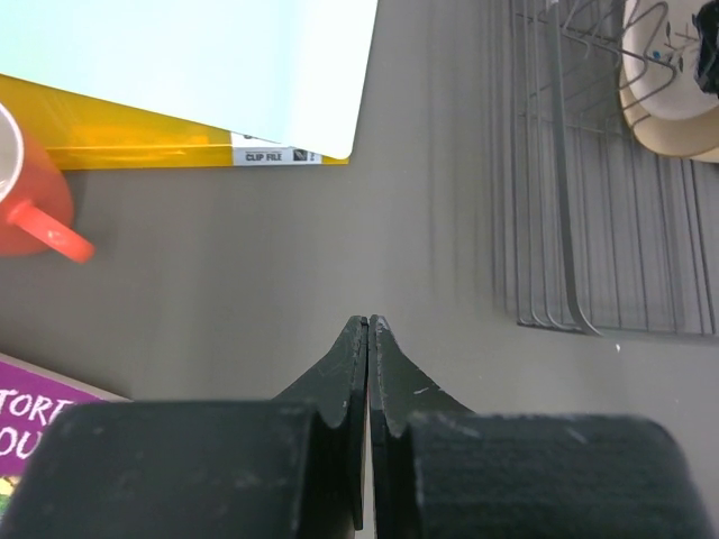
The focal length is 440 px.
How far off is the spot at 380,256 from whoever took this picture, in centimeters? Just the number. 36.6
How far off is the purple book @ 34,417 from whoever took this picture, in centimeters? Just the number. 27.3
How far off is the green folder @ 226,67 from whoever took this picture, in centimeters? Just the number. 35.0
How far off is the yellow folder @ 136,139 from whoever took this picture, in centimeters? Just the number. 32.1
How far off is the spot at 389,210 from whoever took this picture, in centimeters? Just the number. 37.6
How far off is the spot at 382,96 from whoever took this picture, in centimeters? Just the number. 39.5
